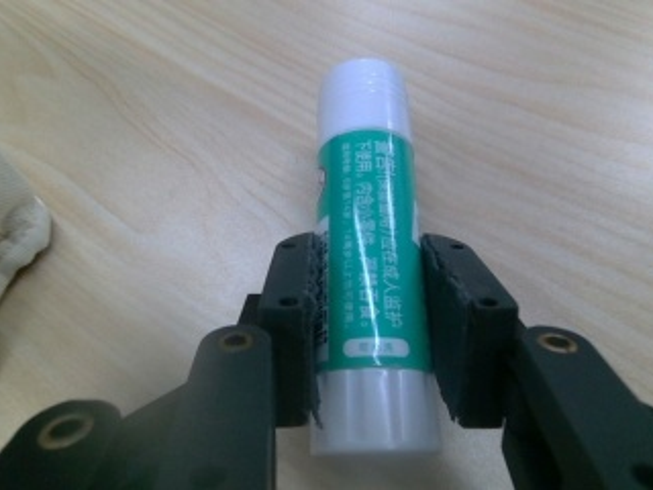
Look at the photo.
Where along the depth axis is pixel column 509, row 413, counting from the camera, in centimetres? Roughly 7.3 centimetres.
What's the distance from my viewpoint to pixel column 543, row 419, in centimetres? I'd estimate 6.0 centimetres.
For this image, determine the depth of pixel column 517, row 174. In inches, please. Somewhere near 5.7 inches.
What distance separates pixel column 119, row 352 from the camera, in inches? 4.7 inches from the camera.
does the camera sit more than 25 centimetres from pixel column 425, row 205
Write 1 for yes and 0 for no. 0
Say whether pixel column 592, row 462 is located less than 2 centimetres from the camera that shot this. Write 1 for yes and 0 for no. 0
